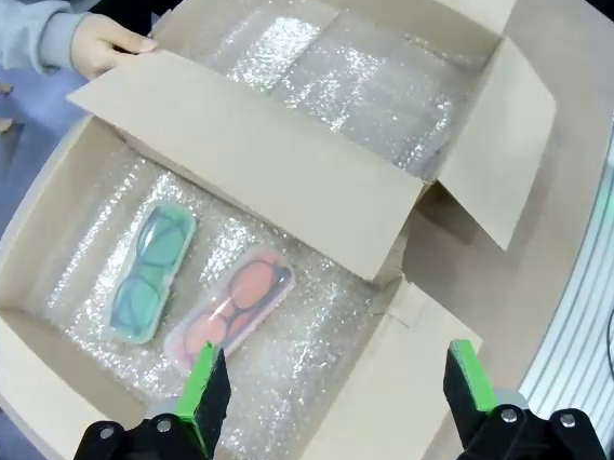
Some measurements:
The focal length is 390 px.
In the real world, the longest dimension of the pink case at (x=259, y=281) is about 6.8 inches.
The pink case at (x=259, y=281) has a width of 2.5 inches.
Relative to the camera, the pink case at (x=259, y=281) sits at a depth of 16.7 inches.
